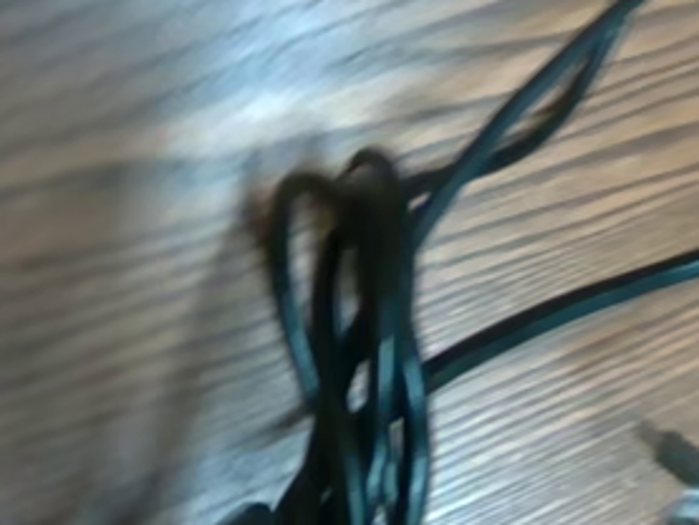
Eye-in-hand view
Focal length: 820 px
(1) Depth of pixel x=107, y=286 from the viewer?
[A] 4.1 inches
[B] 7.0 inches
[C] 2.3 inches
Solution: [B]
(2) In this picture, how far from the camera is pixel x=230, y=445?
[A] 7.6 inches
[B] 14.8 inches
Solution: [A]
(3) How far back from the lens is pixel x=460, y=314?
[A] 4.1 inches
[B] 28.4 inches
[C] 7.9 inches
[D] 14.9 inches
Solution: [C]
